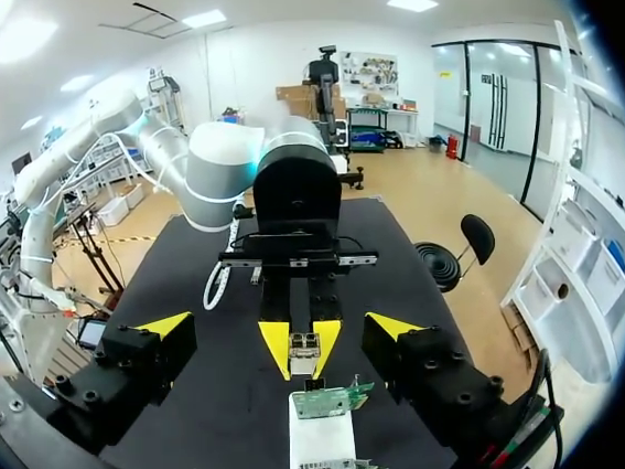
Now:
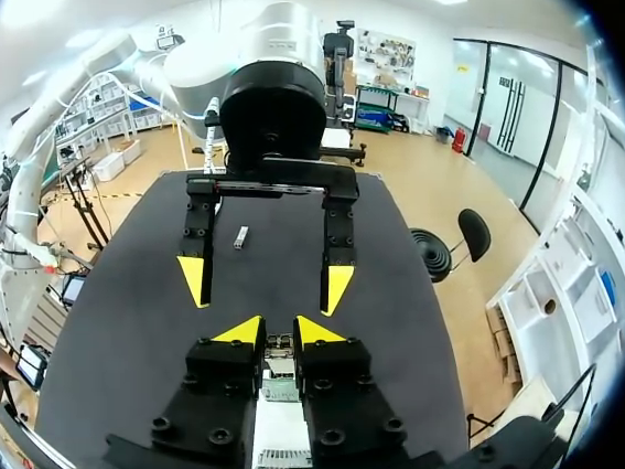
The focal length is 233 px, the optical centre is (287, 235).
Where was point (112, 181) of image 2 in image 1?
[118, 225]
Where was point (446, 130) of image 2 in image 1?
[439, 139]
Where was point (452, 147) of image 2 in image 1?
[446, 154]
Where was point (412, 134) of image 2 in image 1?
[406, 148]
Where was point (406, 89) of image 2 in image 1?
[394, 105]
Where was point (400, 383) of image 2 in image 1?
hidden
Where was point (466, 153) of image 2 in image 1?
[461, 158]
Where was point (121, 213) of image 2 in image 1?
[132, 257]
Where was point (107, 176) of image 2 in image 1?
[112, 220]
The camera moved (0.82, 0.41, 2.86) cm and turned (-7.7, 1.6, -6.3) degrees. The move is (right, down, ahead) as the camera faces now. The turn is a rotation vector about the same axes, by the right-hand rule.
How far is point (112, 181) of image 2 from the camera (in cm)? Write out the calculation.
In image 1: (118, 225)
Lens distortion: too large to triangulate
Depth ≈ 223.1 cm
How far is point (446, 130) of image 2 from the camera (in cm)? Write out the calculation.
In image 1: (439, 139)
Lens distortion: too large to triangulate
Depth ≈ 317.0 cm
